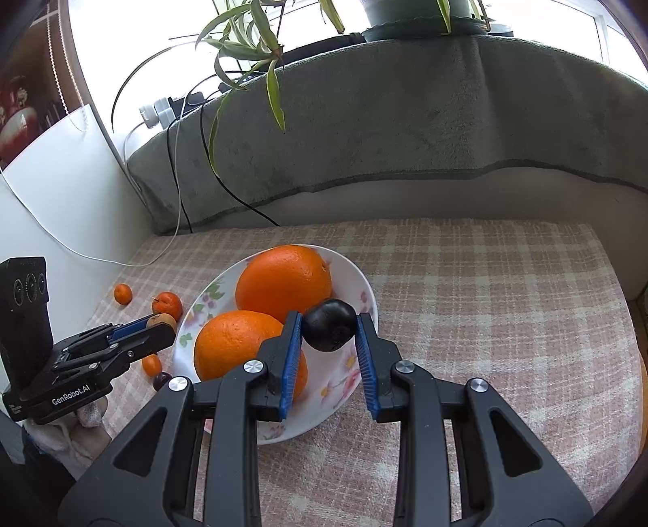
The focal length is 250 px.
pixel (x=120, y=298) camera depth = 32.0 cm
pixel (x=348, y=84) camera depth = 21.1 cm
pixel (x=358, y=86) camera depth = 20.9 cm
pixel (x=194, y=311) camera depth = 21.6 cm
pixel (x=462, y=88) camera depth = 16.3 cm
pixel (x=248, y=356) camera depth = 11.9 cm
